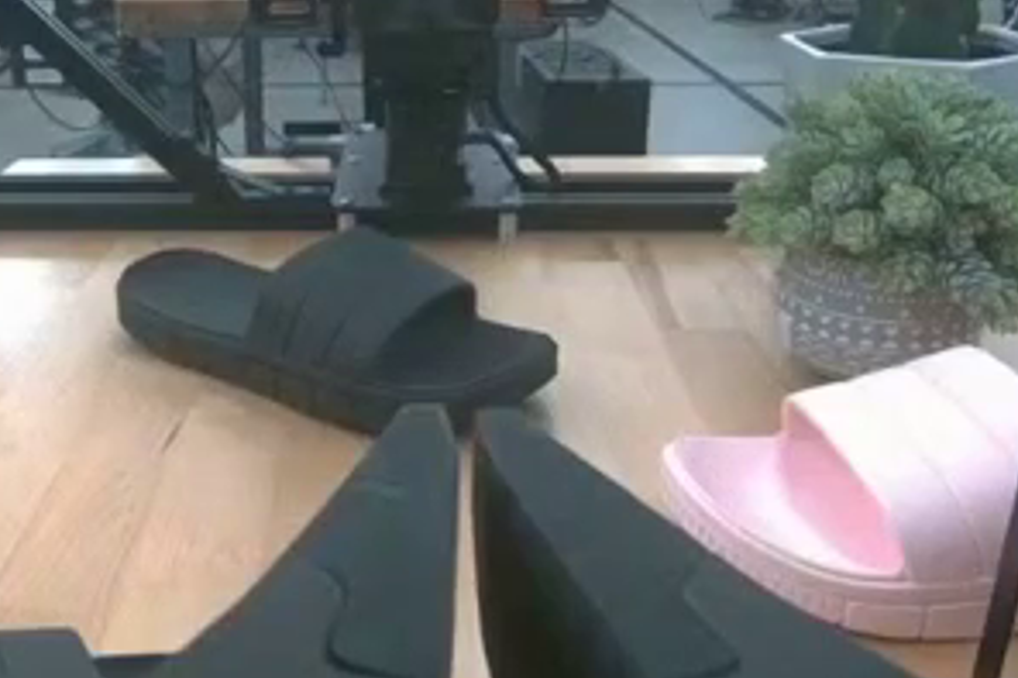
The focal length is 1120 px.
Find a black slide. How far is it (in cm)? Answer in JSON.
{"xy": [349, 335], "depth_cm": 49.7}
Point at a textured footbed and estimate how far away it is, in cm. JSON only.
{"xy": [459, 363], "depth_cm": 50.0}
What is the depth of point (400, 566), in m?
0.073
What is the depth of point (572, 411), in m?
0.517
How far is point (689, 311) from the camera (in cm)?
62.9
